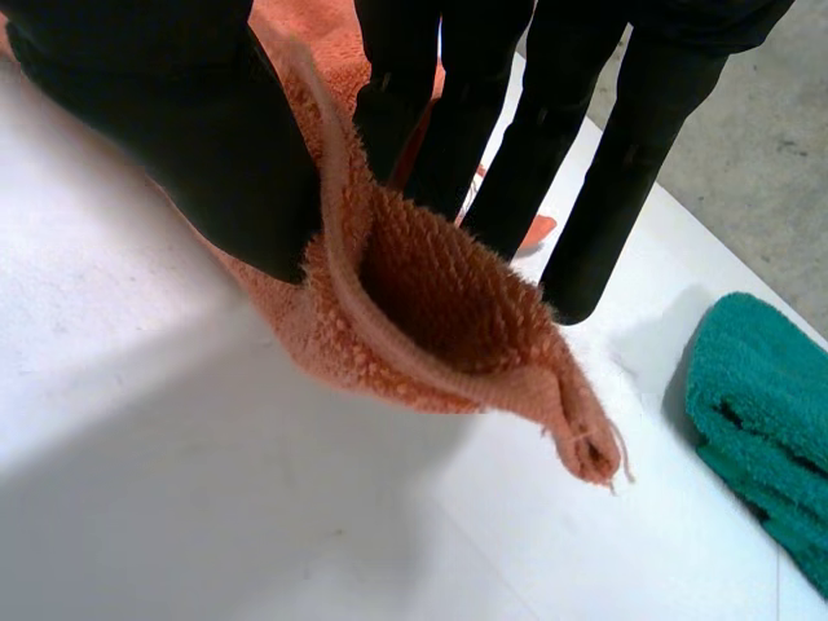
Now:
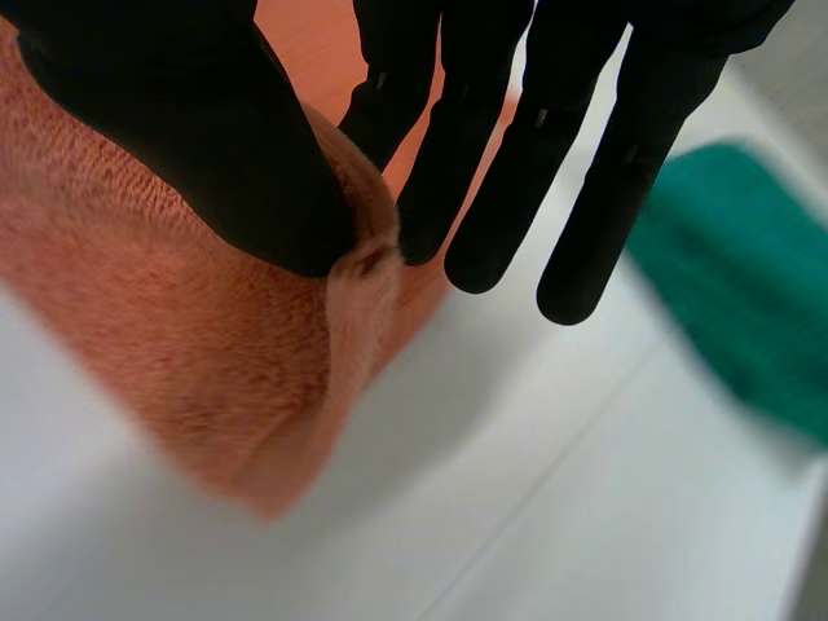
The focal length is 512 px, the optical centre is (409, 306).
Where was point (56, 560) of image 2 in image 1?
out of view
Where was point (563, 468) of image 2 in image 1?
out of view
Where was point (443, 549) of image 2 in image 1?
out of view
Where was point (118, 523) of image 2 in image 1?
out of view
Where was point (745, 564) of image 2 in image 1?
out of view
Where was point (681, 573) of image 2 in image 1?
out of view
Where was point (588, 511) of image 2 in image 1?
out of view
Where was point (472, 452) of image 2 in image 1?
out of view
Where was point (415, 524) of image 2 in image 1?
out of view
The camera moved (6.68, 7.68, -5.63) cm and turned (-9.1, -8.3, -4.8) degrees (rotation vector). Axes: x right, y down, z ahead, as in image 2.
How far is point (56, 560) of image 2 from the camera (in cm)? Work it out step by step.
Same point in image 1: out of view, so can't triangulate
Depth ≈ 17.1 cm
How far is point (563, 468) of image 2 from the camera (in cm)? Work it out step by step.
Same point in image 1: out of view, so can't triangulate
Depth ≈ 24.9 cm
